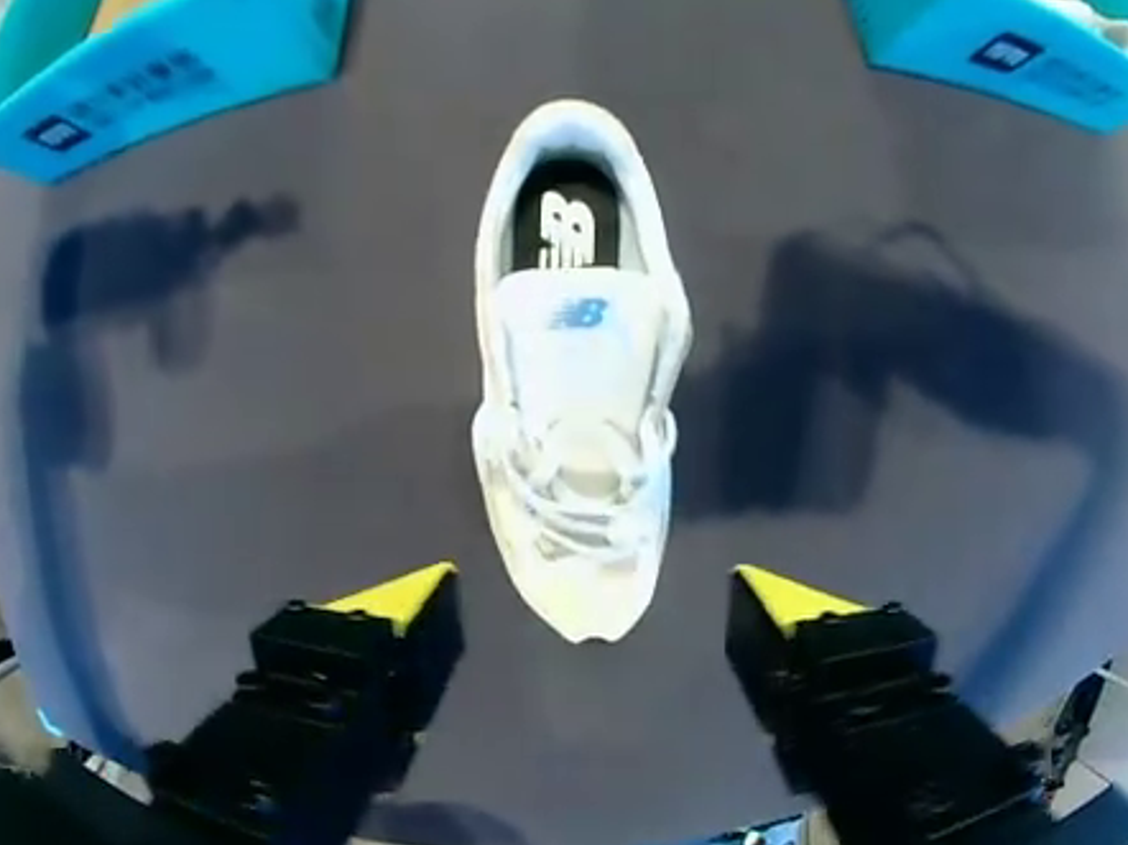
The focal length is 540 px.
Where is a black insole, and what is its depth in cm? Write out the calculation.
Location: (570, 213)
Edges: (514, 211), (621, 211)
Size in the image = 621 − 514 = 107 px
Actual size ≈ 5.2 cm
Depth = focal length × actual size / size in the image = 540 × 5.2 / 107 = 26.2 cm
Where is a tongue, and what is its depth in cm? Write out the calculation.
Location: (580, 333)
Edges: (579, 269), (579, 430)
Size in the image = 430 − 269 = 161 px
Actual size ≈ 6.8 cm
Depth = focal length × actual size / size in the image = 540 × 6.8 / 161 = 22.8 cm
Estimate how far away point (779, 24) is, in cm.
33.5
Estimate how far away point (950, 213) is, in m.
0.34
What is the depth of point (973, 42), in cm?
27.1
